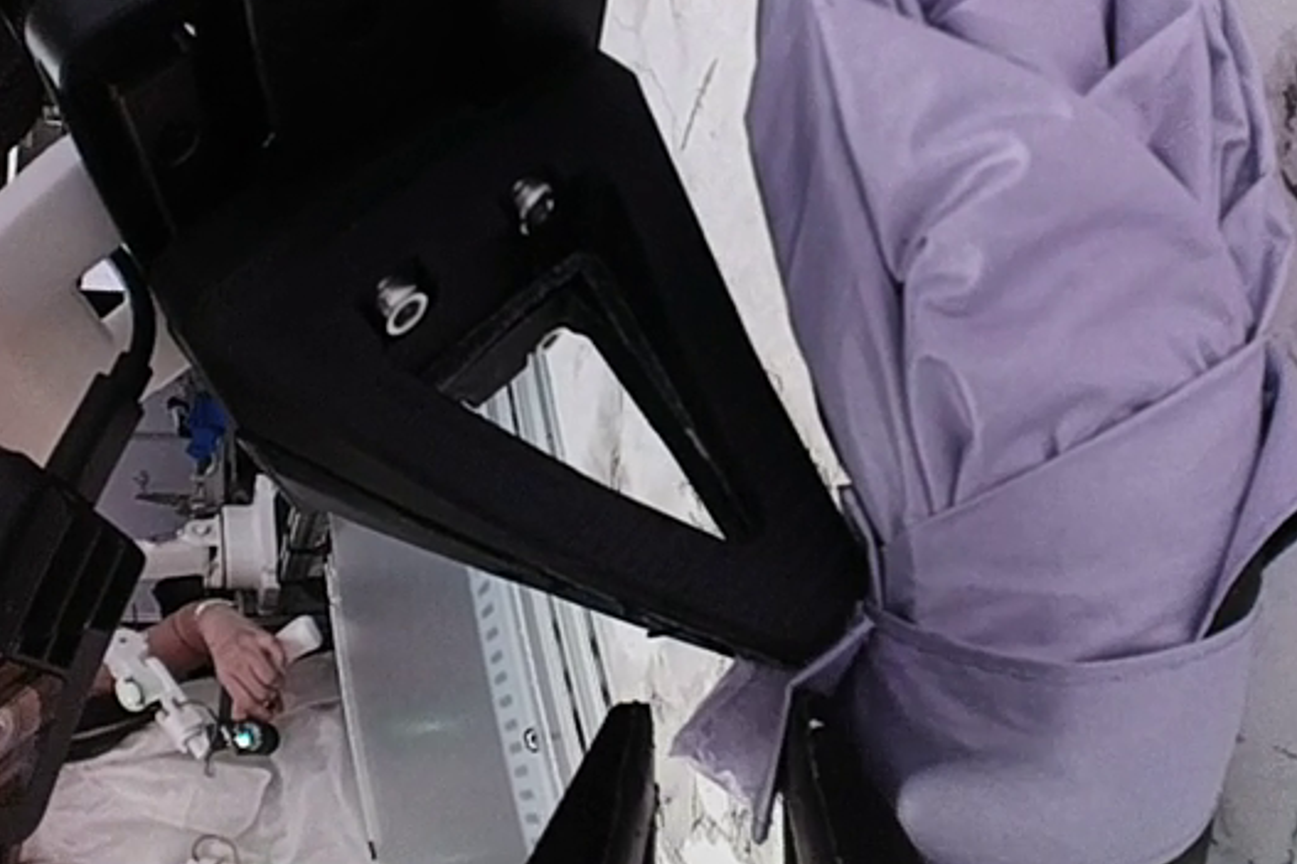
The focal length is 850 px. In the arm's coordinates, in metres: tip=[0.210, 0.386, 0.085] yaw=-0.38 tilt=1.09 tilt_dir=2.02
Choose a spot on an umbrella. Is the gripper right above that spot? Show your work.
Umbrella: at (1052, 217)
Spot straight below the gripper: (741, 735)
Offset right in the image ≈ 0.041 m
Offset up in the image ≈ 0.056 m
Image right, in the arm's axes = (cos(yaw), sin(yaw)) = (cos(-0.38), sin(-0.38)) = (0.929, -0.371)
Image up, in the arm's axes = (-sin(yaw), cos(yaw)) = (0.371, 0.929)
Move = offset right × image right + offset up × image up = 0.041 × (0.929, -0.371) + 0.056 × (0.371, 0.929) = (0.059, 0.037) m
New position = tip + move = (0.210, 0.386) + (0.059, 0.037) = (0.269, 0.423) m
Length of the move = √(0.059² + 0.037²) = 0.070 m
Lined up (within 0.02 m)? 0.070 ≥ 0.02, so no
